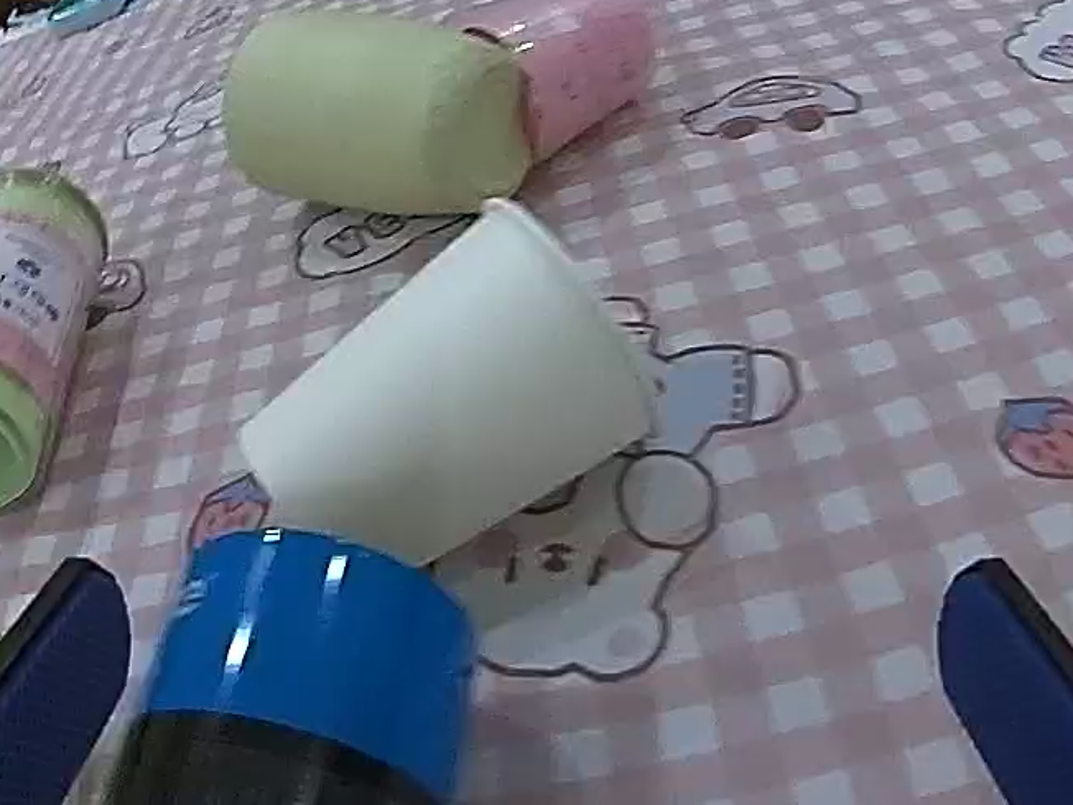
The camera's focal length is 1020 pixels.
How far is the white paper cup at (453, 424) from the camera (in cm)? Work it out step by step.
Real span ≈ 5.9 cm
Edge pixels: (360, 323), (525, 502)
Apparent span = √((525 - 360)² + (502 - 323)²) = 243 px
Distance from the camera = focal length × real span / apparent span = 1020 × 5.9 / 243 = 24.8 cm
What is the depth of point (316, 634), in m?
0.171
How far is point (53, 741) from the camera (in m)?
0.092
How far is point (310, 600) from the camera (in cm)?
17.6
